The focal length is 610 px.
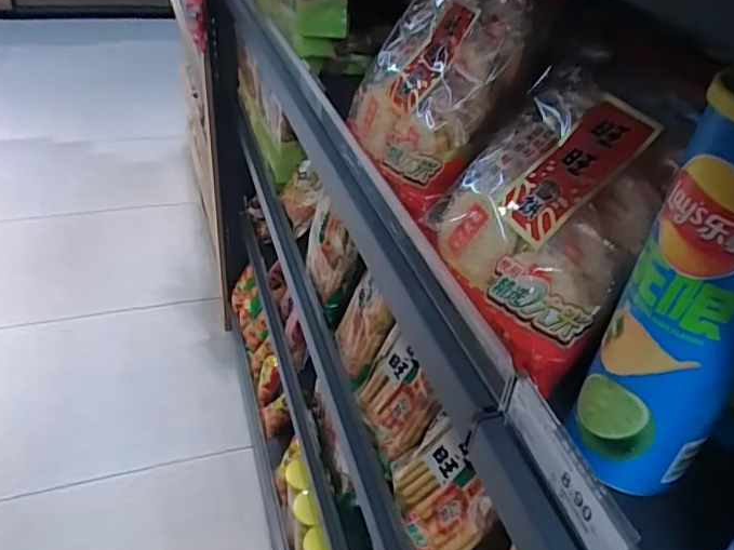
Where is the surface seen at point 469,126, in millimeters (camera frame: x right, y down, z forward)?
(79, -114, 467)

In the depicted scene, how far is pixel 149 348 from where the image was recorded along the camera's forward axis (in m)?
1.746

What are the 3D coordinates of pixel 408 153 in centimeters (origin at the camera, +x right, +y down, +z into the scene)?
(3.3, -9.9, 49.5)

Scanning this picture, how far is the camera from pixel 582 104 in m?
0.407

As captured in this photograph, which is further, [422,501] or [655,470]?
[422,501]

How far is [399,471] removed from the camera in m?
0.605

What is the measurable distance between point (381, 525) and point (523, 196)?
624mm

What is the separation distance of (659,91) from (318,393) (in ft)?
2.532

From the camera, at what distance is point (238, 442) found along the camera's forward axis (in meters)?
1.494

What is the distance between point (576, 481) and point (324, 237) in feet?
1.772

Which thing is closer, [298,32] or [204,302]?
[298,32]

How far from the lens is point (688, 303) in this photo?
256 millimetres

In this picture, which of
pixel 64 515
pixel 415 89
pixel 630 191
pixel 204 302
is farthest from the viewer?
pixel 204 302

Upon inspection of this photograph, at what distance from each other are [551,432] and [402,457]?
337mm

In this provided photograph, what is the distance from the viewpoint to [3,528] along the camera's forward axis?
1.355m

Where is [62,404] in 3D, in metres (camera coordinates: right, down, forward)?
(-0.811, 0.345, 1.620)

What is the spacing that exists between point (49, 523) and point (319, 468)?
789 mm

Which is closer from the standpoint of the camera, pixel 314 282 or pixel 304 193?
pixel 314 282

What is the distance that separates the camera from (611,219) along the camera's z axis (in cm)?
36.6

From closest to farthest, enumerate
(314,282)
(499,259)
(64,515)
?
(499,259) → (314,282) → (64,515)

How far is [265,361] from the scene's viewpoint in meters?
1.395

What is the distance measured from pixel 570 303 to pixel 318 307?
528mm

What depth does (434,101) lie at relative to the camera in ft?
1.564
